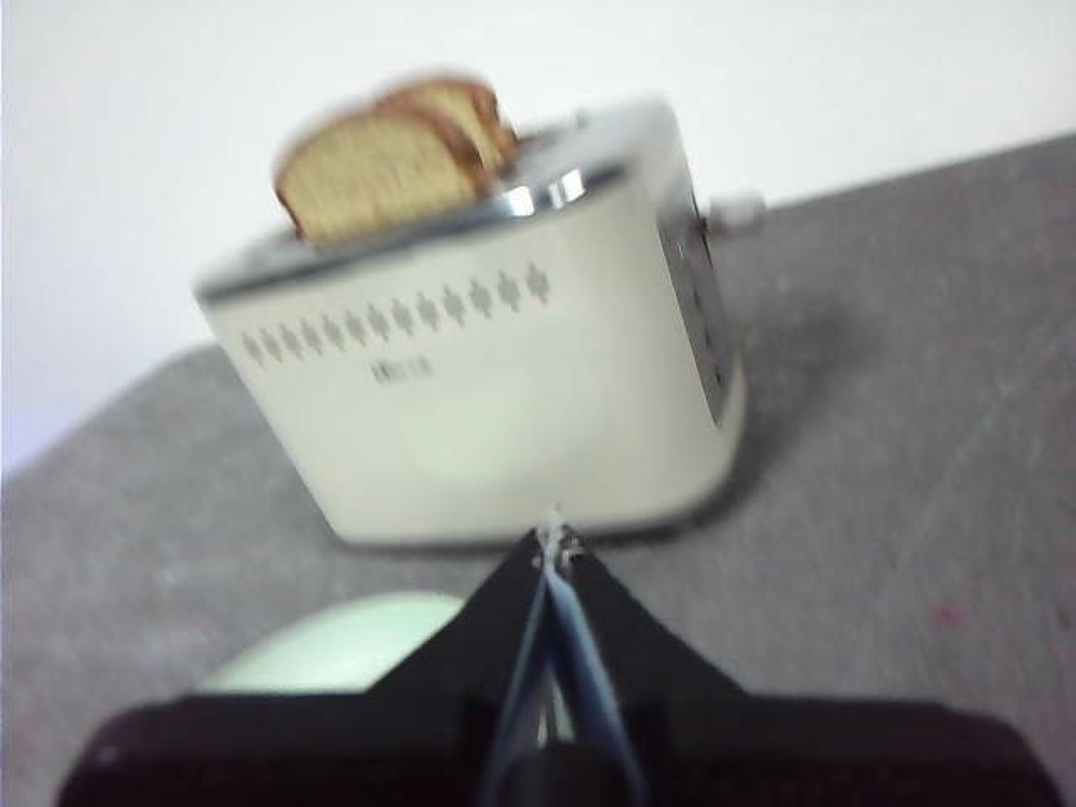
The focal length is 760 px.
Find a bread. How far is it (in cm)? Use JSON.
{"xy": [390, 163], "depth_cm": 33.4}
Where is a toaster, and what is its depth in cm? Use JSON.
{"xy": [510, 357], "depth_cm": 33.2}
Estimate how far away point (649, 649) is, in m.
0.089
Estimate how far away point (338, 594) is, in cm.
43.4
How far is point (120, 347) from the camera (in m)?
1.063
